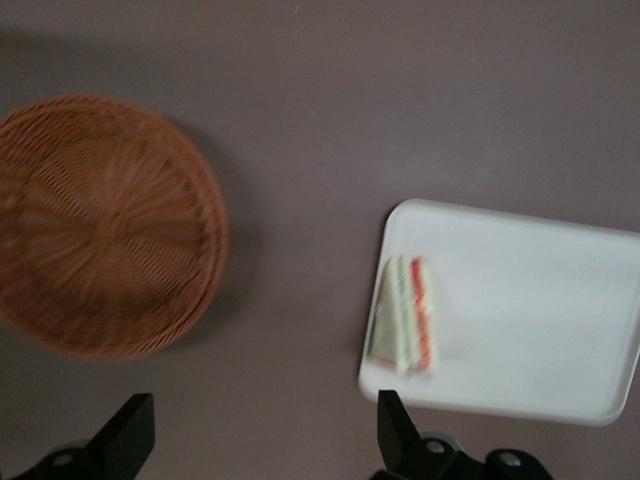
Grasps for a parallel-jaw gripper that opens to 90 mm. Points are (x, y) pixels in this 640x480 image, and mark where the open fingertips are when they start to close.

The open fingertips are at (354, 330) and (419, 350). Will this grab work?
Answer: No

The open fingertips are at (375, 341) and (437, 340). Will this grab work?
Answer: Yes

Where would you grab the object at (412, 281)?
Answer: [[372, 330], [440, 330]]

